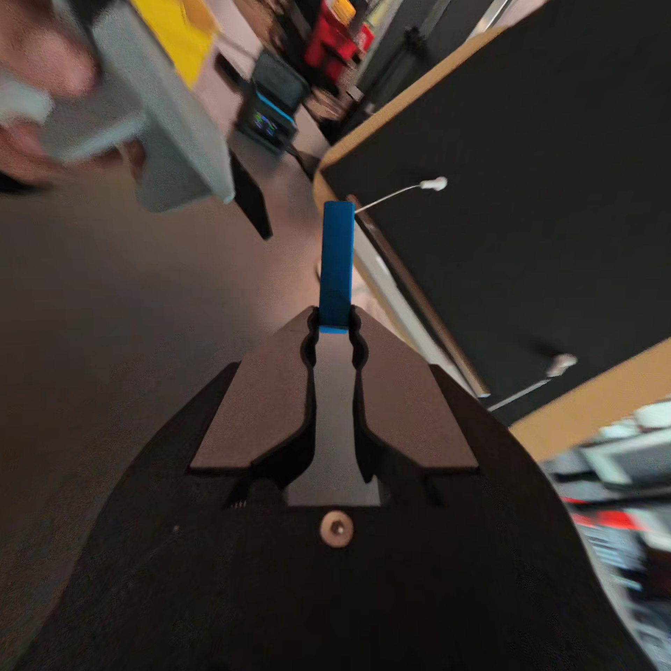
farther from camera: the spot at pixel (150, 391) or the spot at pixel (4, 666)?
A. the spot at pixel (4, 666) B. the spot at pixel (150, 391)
B
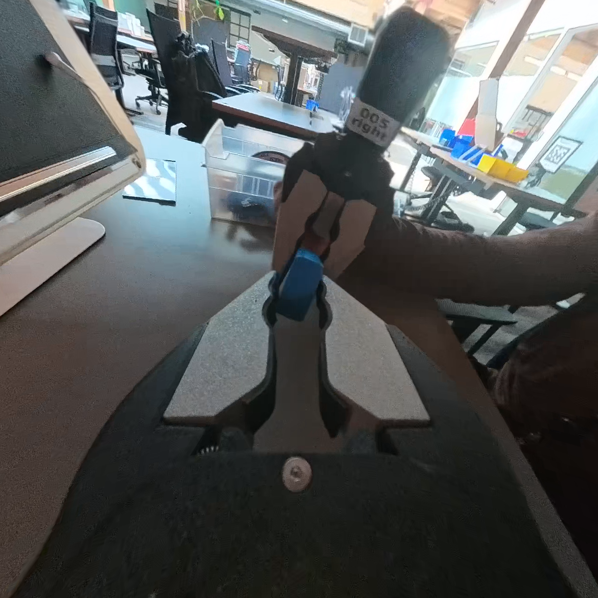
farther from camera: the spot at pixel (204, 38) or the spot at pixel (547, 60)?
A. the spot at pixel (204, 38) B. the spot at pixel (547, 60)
A
